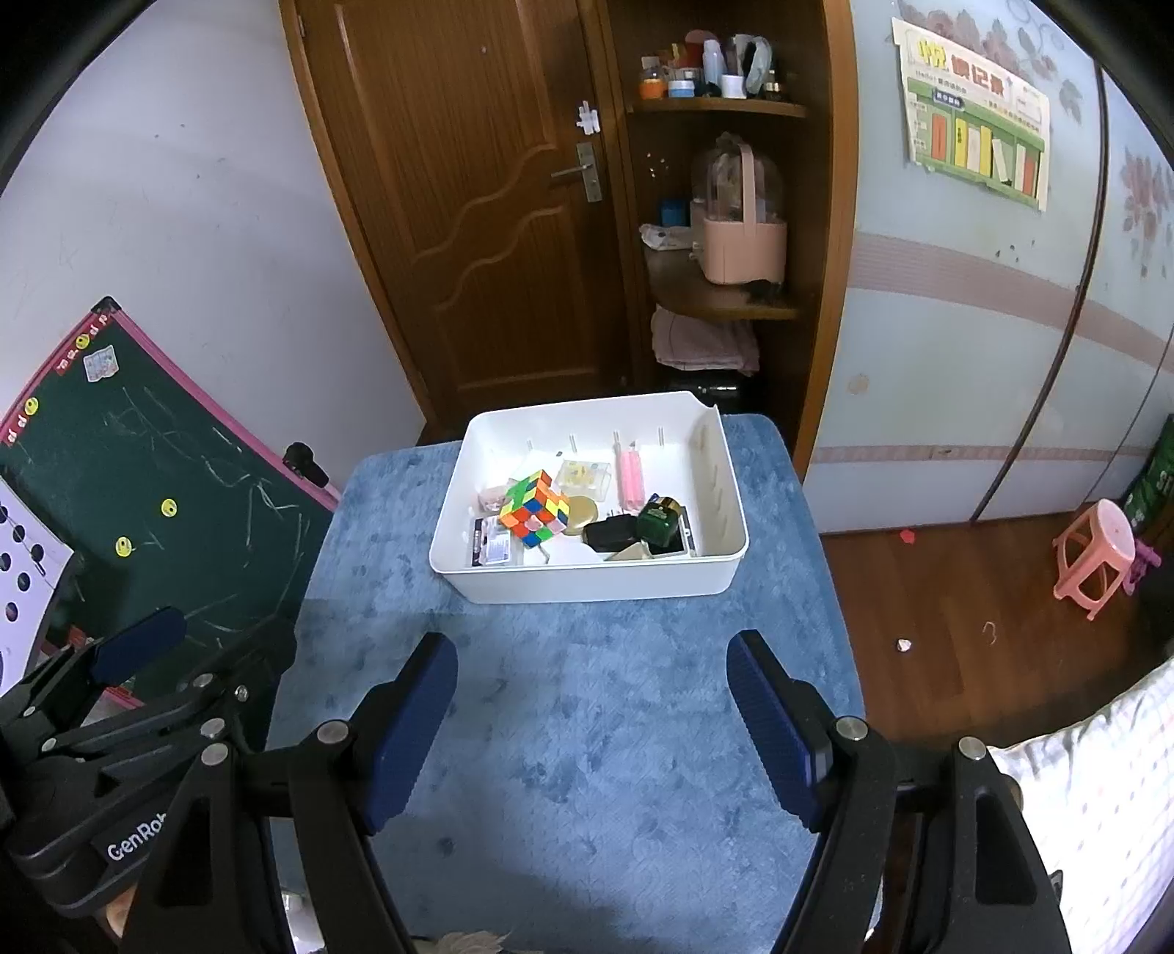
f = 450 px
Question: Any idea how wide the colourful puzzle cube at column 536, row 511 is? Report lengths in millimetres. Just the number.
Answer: 67

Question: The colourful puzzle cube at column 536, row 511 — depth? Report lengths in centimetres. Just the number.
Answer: 47.2

